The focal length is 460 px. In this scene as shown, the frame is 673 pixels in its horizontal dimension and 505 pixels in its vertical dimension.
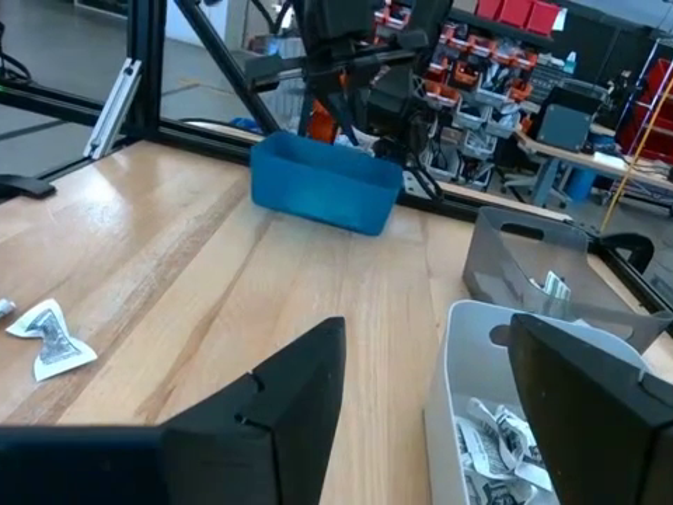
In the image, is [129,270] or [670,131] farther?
[670,131]

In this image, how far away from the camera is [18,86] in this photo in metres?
0.700

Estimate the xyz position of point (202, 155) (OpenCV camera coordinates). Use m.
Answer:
(-0.193, -0.142, 0.688)

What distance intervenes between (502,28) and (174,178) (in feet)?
5.909

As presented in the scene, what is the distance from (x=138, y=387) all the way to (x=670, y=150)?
4.449 meters

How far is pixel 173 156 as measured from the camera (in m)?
0.660

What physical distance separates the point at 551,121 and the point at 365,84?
1892mm

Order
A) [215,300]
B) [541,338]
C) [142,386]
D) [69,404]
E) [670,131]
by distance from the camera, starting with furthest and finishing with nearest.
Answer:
[670,131] > [215,300] > [142,386] > [69,404] > [541,338]

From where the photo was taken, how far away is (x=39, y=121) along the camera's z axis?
9.539ft

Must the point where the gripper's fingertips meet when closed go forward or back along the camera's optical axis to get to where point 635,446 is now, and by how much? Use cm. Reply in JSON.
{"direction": "back", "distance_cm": 5.1}

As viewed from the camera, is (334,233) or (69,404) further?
(334,233)

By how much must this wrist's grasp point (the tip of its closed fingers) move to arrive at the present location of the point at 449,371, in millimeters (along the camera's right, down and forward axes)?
(62, 68, 220)

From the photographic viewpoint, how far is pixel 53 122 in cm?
293.3

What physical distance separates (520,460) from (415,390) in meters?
0.094

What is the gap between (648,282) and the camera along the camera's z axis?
0.578 m

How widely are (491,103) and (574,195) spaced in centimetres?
213.4

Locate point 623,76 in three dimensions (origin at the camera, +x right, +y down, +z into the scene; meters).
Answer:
(2.373, -1.459, 3.515)

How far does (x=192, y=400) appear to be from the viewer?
0.293 meters

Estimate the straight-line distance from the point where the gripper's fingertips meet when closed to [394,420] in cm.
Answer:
22.3

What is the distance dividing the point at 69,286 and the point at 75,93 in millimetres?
483

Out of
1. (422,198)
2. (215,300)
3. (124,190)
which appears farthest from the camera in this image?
(422,198)

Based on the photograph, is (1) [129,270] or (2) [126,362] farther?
(1) [129,270]

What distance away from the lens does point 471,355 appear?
322 millimetres

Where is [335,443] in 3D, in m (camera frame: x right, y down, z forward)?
(0.000, 0.119, 0.282)

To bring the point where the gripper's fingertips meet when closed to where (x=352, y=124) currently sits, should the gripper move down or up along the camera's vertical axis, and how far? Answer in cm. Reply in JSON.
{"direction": "up", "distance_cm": 15.2}

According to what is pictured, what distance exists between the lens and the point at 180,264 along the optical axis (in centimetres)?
42.5

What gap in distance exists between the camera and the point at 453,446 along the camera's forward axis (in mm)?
224
